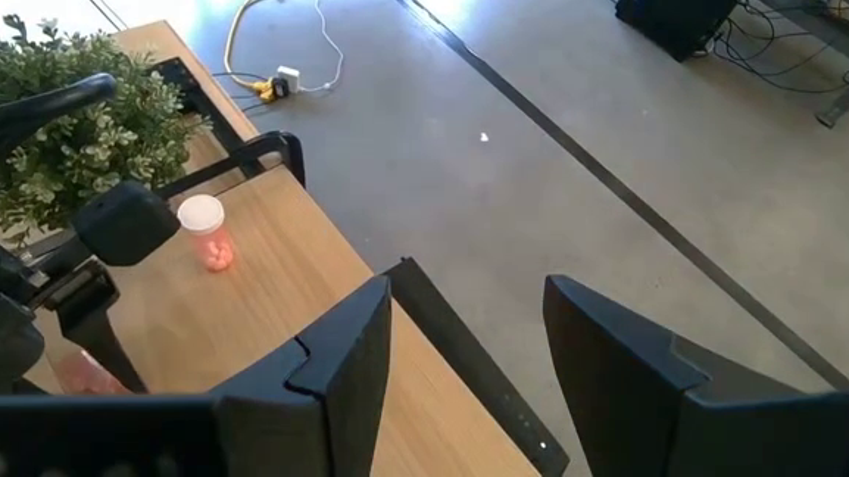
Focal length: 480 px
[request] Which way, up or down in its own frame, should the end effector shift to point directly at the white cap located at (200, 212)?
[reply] down
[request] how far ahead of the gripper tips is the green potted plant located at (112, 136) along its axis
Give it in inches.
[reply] approx. 9.7 in
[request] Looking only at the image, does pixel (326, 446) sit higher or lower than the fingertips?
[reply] lower
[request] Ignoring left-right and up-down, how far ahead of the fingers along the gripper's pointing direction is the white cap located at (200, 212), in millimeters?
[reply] approx. 180 mm
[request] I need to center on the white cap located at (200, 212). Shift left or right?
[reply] left
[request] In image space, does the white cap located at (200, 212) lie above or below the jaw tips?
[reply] above
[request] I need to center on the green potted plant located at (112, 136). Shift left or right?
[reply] left
